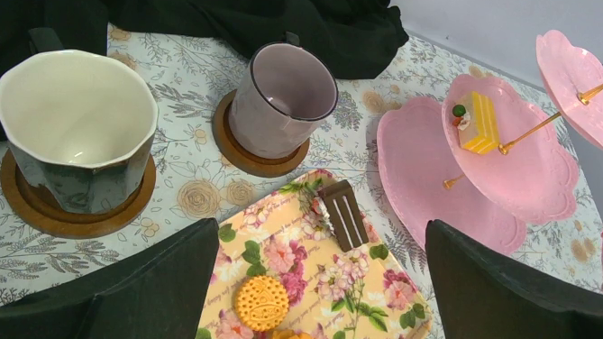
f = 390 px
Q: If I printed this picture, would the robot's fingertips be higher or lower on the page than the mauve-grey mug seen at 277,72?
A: In the picture, the robot's fingertips appear lower than the mauve-grey mug seen at 277,72.
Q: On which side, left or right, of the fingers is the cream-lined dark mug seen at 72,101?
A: Left.
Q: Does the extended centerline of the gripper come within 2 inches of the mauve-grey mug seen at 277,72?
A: no
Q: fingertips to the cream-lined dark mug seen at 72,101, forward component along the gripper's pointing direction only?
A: Around 5.3 inches forward.
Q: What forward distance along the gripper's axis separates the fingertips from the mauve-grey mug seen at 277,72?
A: Still 10.1 inches.
